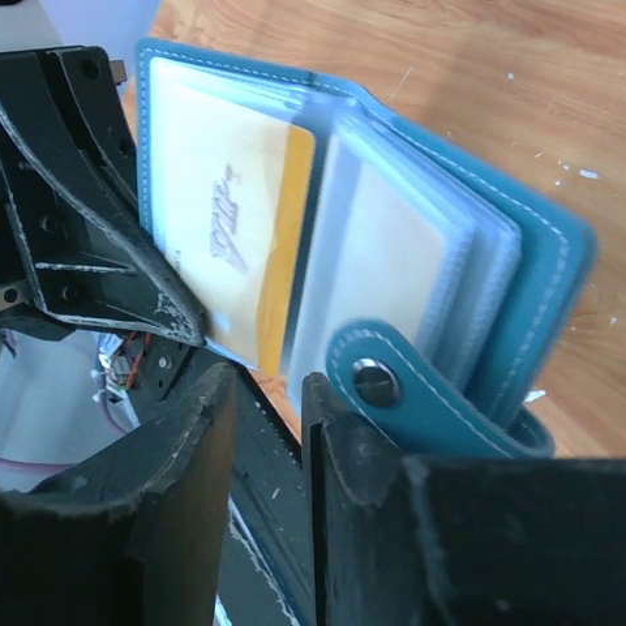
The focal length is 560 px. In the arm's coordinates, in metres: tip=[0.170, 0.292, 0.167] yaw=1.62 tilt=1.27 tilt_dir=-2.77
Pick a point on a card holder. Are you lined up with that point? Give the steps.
Card holder: pixel (462, 296)
Spot straight below the gripper: (519, 408)
Gap right in the image ≈ 0.060 m (as if seen from straight overhead; perspective puts the point's pixel left of the landing spot)
Gap up in the image ≈ 0.009 m
Image right, in the arm's axes = (cos(yaw), sin(yaw)) = (cos(1.62), sin(1.62)) = (-0.049, 0.999)
Image up, in the arm's axes = (-sin(yaw), cos(yaw)) = (-0.999, -0.049)
Move = gap right × image right + gap up × image up = 0.060 × (-0.049, 0.999) + 0.009 × (-0.999, -0.049) = (-0.012, 0.059) m
Goal = tip + move = (0.170, 0.292) + (-0.012, 0.059) = (0.158, 0.351) m
Length of the move = √((-0.012)² + 0.059²) = 0.060 m
Lined up (within 0.02 m)? 0.060 ≥ 0.02, so no
